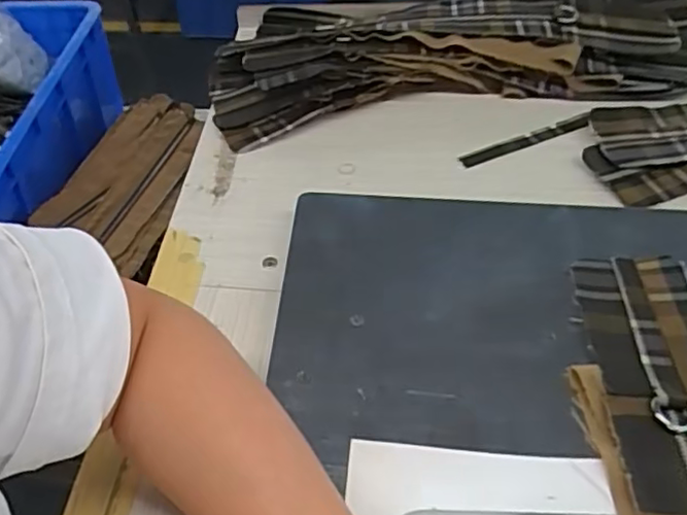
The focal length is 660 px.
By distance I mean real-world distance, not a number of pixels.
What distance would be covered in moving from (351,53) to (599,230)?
0.917 feet

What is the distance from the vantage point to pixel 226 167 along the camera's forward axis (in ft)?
1.933

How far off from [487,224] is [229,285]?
0.201m

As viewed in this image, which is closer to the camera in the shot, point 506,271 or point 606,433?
point 606,433

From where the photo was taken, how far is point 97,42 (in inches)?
34.48

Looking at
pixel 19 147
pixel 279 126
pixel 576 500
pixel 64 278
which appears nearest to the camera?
pixel 64 278

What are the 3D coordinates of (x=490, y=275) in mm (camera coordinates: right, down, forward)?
(101, 11, 480)

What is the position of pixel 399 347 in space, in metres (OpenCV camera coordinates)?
(0.034, 0.056, 0.434)

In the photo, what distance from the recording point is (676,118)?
23.48 inches

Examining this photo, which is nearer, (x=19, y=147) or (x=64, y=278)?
(x=64, y=278)

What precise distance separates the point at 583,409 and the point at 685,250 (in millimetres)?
158

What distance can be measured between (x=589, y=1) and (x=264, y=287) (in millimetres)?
459

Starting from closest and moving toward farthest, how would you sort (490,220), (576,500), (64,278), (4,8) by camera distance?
(64,278) → (576,500) → (490,220) → (4,8)

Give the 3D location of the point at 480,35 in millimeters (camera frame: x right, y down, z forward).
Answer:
(130, -215, 642)

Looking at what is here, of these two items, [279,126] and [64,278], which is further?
[279,126]

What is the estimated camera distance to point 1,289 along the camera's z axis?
10.99 inches

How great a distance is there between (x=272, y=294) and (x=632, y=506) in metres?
0.255

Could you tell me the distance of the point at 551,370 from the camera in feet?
1.402

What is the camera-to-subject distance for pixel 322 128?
61.5 centimetres

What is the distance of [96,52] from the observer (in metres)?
0.881

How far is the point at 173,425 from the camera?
0.331 metres

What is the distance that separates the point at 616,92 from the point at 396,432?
419mm

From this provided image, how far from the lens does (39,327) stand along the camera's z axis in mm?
291
